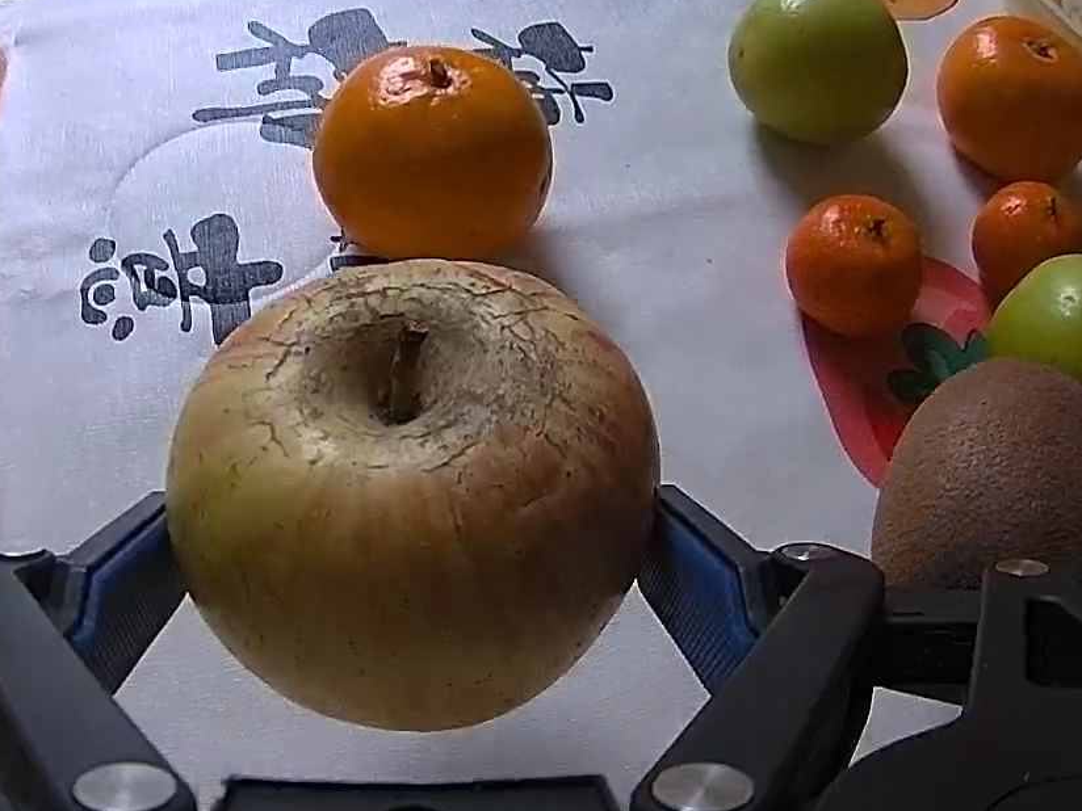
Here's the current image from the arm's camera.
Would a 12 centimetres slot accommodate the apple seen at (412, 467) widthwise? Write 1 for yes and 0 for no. 1
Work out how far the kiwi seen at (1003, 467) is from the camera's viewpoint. 14.3 centimetres
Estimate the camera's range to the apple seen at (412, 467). 11.3 centimetres
